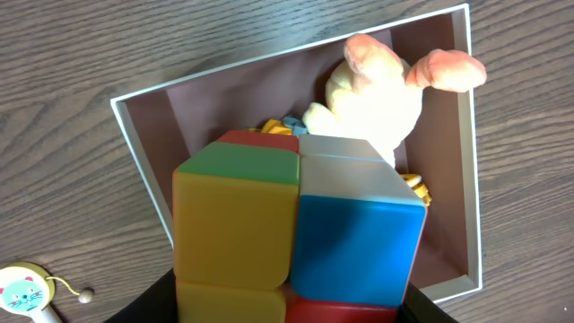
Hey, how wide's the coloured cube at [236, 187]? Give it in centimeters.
2.5 cm
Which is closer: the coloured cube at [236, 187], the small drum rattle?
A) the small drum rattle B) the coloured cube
B) the coloured cube
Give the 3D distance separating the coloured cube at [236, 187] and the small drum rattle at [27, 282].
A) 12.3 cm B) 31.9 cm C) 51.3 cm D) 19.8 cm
B) 31.9 cm
